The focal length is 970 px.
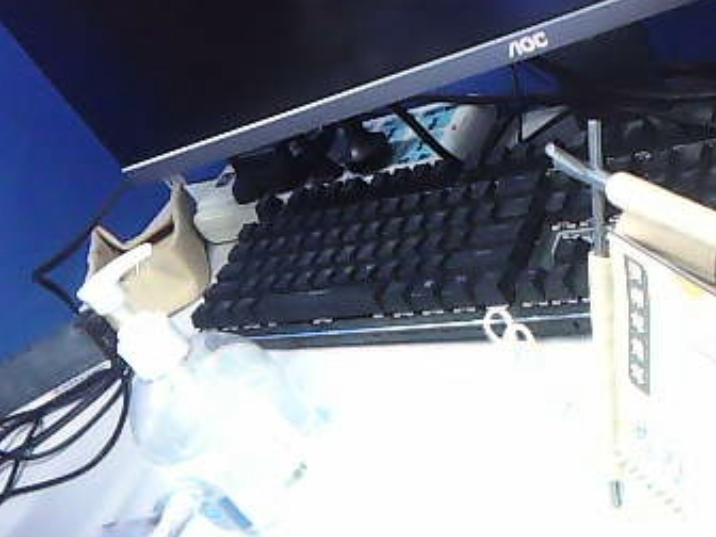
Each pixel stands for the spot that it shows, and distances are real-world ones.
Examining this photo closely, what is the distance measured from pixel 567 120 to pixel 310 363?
0.254 m

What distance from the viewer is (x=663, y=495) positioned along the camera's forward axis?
0.393m

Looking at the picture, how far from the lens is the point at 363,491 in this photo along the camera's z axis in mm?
535

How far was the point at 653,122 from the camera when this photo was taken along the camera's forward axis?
562mm

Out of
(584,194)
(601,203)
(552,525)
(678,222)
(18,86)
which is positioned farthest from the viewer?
(18,86)

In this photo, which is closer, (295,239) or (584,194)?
(584,194)

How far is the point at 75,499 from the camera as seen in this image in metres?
0.686

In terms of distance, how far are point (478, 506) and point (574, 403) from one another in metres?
0.072

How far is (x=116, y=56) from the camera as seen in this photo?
61.2cm

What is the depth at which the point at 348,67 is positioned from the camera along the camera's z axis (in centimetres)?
56.4

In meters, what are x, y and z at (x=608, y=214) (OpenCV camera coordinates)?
(0.101, -0.022, 0.382)

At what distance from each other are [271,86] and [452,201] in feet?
0.443

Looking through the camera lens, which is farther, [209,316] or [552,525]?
[209,316]

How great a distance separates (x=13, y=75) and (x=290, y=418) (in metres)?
0.506

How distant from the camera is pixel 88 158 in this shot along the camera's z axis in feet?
3.123

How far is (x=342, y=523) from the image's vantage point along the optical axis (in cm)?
52.6

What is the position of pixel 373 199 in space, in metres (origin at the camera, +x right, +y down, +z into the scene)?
(0.011, -0.050, 0.695)

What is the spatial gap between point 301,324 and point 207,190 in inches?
10.99

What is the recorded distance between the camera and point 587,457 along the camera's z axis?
0.466m

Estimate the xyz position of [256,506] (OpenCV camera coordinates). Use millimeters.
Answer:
(-54, 129, 540)

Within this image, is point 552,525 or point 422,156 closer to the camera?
point 552,525

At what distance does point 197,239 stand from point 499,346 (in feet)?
1.197

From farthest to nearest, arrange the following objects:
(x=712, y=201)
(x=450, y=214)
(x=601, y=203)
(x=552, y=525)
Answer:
(x=450, y=214), (x=712, y=201), (x=552, y=525), (x=601, y=203)
